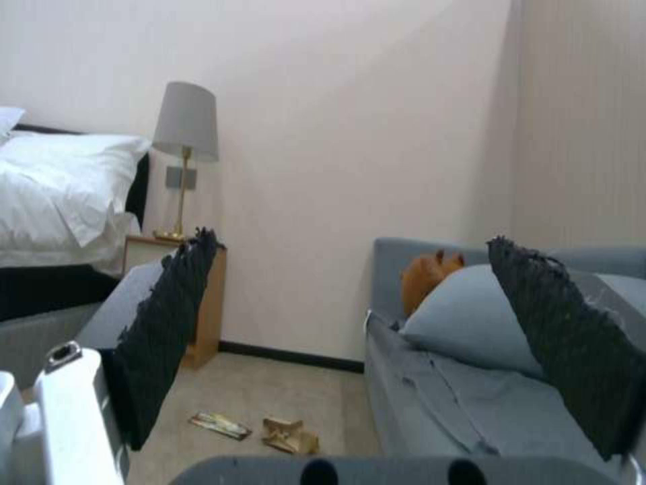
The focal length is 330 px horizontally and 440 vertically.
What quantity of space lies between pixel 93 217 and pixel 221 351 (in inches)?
33.25

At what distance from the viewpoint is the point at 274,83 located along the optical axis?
6.317 ft

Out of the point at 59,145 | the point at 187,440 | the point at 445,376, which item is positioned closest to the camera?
the point at 445,376

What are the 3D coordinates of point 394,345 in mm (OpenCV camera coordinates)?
(199, 213, 910)

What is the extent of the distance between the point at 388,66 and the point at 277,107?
26.59 inches

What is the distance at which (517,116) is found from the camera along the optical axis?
1.867 meters

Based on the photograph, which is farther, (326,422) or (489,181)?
(489,181)

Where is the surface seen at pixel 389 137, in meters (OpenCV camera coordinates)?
(0.384, -0.461, 1.898)

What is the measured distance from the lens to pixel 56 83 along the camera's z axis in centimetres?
195.3

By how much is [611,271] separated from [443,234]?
2.891ft

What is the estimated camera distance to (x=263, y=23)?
1931 mm

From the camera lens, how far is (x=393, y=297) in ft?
5.589

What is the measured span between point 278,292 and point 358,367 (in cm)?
55.5

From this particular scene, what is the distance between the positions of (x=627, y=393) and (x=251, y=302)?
74.14 inches

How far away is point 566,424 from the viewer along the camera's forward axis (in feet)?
1.631

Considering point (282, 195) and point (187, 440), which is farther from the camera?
point (282, 195)

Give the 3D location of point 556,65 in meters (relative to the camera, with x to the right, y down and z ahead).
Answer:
(1.118, -0.640, 1.557)

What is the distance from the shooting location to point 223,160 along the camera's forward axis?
192.5 centimetres

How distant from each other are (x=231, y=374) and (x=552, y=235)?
158.3 centimetres

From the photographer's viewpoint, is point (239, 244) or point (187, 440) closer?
point (187, 440)

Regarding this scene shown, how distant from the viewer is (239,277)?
189.0 cm

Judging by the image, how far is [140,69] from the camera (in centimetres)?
194.4

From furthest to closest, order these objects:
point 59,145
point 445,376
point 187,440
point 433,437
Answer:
point 59,145 → point 187,440 → point 445,376 → point 433,437
